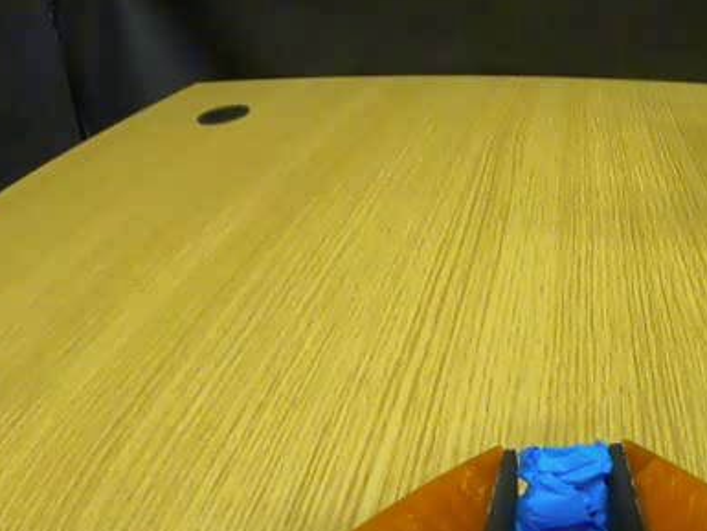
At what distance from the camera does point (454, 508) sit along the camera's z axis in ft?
0.387

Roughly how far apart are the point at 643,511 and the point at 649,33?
1.716 ft

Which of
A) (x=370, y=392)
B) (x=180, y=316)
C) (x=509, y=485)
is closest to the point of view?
(x=509, y=485)

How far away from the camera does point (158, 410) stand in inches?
8.16

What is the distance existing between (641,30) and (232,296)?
46.4 centimetres

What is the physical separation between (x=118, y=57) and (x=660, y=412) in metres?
0.792

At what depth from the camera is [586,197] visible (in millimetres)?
292

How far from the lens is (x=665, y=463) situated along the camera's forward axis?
0.118m

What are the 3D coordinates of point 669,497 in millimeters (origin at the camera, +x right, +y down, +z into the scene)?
(62, 59, 104)

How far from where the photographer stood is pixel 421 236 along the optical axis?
0.285 metres

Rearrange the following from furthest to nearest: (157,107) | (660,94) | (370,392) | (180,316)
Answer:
1. (157,107)
2. (660,94)
3. (180,316)
4. (370,392)

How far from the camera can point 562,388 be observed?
184 millimetres

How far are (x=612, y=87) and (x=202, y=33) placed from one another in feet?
1.616

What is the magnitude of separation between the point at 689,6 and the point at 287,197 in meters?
0.420

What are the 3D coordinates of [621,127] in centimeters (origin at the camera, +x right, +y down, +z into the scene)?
(18.9, -11.4, 37.8)

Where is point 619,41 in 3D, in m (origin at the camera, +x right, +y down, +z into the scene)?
(0.242, -0.247, 0.481)

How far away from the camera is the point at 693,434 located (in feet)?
0.503

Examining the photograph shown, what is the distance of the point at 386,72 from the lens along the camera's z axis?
0.598 m

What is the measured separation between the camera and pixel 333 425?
189mm

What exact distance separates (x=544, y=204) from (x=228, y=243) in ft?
0.551

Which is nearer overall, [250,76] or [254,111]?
[254,111]

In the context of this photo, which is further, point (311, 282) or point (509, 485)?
point (311, 282)

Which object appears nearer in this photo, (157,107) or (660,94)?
(660,94)
